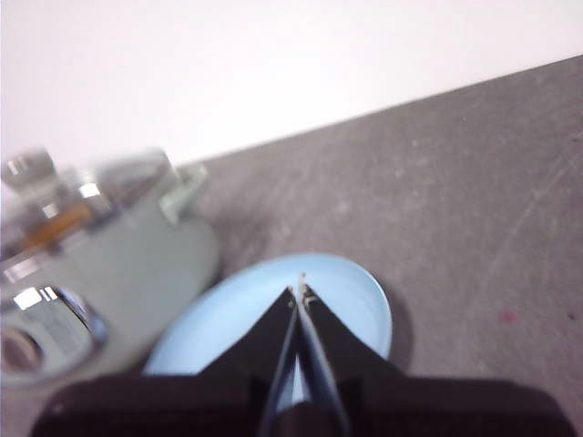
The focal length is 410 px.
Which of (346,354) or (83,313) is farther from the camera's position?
(83,313)

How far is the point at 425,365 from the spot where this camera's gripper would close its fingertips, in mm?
174

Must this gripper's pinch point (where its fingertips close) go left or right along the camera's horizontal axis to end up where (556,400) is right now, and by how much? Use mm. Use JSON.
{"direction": "right", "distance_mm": 139}

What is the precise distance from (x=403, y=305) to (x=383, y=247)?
0.283ft

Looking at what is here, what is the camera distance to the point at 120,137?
0.961 metres

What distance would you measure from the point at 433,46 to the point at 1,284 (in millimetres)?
660

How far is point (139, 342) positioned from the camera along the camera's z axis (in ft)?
1.162

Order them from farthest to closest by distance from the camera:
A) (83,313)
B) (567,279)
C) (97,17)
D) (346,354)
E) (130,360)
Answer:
(97,17)
(130,360)
(83,313)
(567,279)
(346,354)

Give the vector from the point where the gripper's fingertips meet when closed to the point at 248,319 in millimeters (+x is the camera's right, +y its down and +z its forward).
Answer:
(-45, 66, 236)

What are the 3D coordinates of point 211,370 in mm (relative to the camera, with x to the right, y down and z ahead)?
(-17, 29, 79)

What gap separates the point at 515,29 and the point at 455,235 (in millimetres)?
435

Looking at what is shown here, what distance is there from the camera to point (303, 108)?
80.2 centimetres

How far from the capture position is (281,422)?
85 mm

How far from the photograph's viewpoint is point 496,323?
278 millimetres

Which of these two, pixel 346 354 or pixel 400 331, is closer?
pixel 346 354

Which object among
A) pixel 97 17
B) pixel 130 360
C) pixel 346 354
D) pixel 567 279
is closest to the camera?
pixel 346 354

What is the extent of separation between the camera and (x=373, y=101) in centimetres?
75.5

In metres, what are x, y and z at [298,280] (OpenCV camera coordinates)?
(0.000, 0.060, 0.385)

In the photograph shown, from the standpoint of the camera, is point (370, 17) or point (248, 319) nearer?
point (248, 319)

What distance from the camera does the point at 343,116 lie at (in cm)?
78.8

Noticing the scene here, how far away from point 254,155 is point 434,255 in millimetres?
527

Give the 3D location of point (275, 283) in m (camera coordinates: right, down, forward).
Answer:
(-0.022, 0.064, 0.392)

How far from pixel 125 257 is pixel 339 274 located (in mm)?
181

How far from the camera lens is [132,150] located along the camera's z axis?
0.977 meters

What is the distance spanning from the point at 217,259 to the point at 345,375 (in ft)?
1.223

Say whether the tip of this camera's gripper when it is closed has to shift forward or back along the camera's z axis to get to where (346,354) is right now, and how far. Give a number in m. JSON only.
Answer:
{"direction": "back", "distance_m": 0.047}

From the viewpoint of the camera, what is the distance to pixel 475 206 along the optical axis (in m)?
0.402
